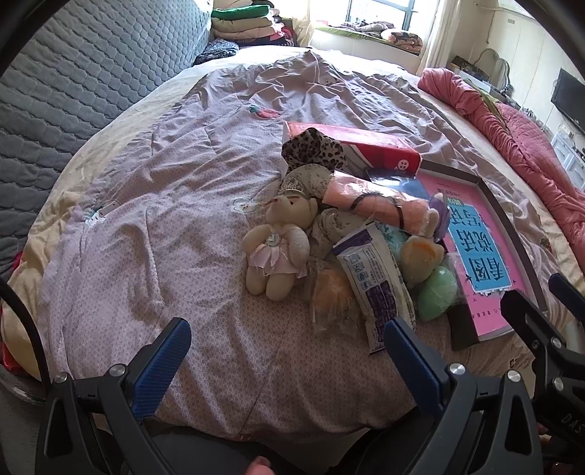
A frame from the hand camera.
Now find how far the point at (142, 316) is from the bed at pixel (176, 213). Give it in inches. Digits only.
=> 5.0
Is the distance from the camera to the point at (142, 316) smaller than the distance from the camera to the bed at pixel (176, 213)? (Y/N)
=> Y
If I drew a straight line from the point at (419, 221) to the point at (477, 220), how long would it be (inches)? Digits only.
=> 9.9
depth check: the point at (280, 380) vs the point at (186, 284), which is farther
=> point at (186, 284)
